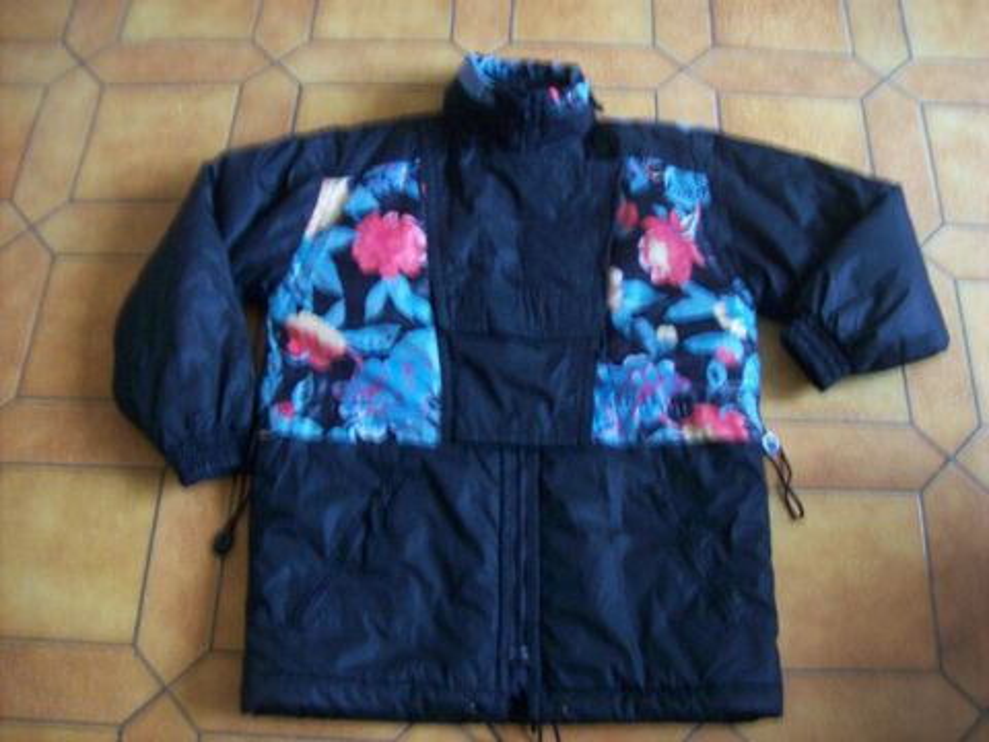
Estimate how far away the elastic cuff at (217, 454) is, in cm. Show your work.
Edge pixels: (170, 466), (253, 452)
Actual size ≈ 10.3 cm
Size in pixels = √((253 − 170)² + (466 − 452)²) = 84 px
Focal length ≈ 1030 px
Distance from the camera = focal length × actual size ÷ size in pixels = 1030 × 10.3 ÷ 84 = 126.3 cm
